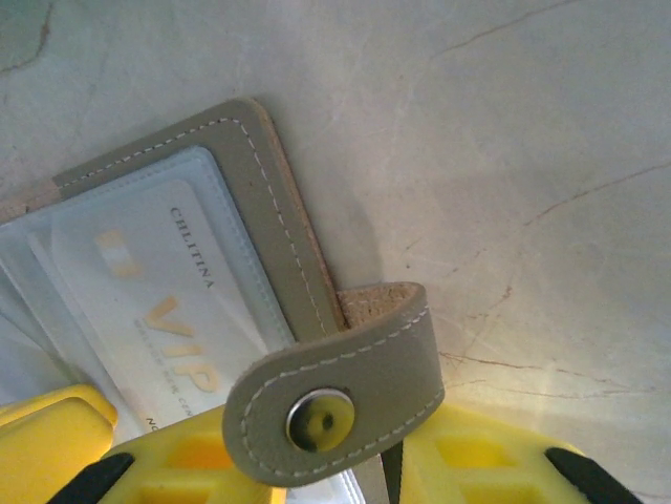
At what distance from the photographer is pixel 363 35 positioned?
0.062 meters

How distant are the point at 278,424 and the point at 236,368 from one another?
38mm

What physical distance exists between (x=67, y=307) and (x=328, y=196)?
0.251 ft

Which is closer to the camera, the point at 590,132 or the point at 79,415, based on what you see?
the point at 590,132

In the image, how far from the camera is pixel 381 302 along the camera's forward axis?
7.7 centimetres

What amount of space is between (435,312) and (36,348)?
4.41 inches

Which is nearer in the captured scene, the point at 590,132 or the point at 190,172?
the point at 590,132

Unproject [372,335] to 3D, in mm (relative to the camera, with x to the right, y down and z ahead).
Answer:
(6, 12, 62)

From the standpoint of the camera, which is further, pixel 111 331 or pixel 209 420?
pixel 111 331

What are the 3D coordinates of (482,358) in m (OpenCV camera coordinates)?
(0.029, 0.020, 0.078)

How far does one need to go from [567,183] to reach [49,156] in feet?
0.364

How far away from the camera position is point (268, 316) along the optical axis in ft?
0.278

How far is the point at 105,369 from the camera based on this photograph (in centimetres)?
10.9

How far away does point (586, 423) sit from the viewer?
0.248 feet

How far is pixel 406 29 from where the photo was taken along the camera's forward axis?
0.060m

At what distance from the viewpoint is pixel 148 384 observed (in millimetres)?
106

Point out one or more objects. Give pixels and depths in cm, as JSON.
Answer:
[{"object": "pale VIP card", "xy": [157, 305], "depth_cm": 9.3}]

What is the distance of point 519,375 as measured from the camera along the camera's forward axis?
0.076 m
